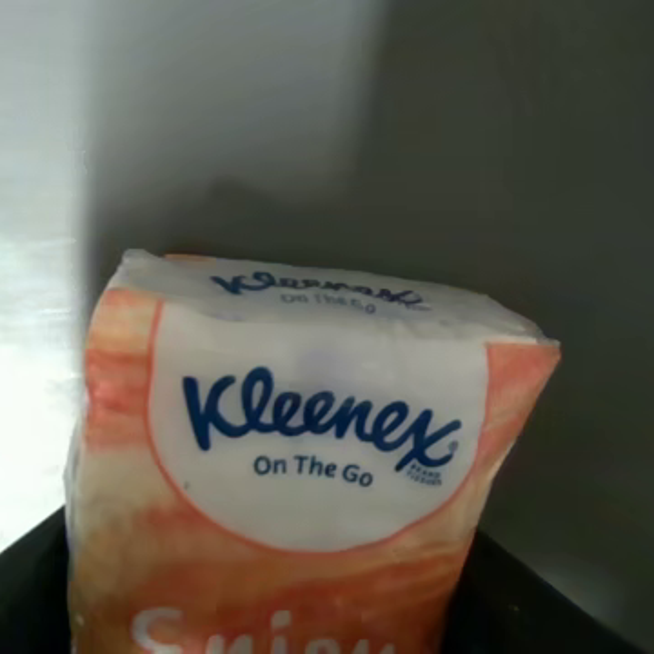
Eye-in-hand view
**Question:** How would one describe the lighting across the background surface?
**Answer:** Uneven, bright at the left and shadowed elsewhere.

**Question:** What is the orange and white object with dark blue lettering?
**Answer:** It is a pack of Kleenex On The Go tissues.

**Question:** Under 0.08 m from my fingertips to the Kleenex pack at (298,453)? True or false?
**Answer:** True

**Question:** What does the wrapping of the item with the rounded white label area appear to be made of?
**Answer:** The wrapping appears to be made of thin, flexible plastic film.

